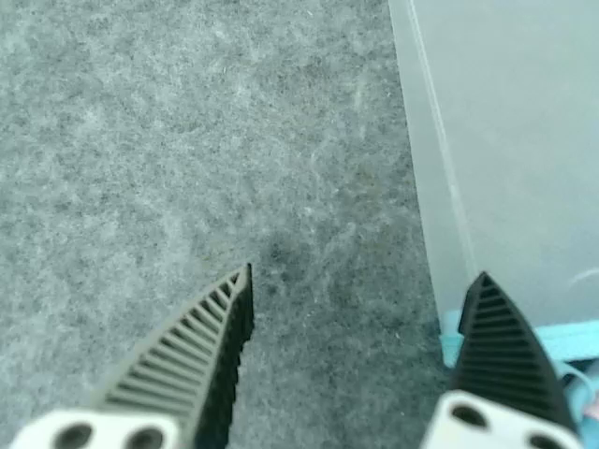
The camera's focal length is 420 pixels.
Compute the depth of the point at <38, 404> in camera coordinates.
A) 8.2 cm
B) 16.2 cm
B

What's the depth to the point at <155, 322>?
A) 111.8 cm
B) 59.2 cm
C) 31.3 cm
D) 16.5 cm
D

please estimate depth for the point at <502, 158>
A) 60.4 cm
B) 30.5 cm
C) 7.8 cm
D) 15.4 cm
D

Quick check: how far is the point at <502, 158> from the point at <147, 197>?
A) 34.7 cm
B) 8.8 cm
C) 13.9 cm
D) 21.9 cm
C

